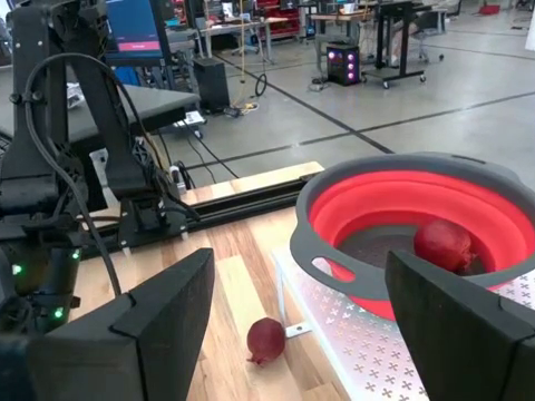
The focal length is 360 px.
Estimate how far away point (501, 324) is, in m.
0.062
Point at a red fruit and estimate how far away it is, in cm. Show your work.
Pixel: (268, 334)
Edges: (266, 318), (266, 361)
Span in pixels = 361 - 318 = 43 px
Actual span ≈ 4.9 cm
Depth = focal length * actual span / span in pixels = 360 * 4.9 / 43 = 41.0 cm
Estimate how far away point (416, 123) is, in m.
3.423
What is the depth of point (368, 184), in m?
0.391
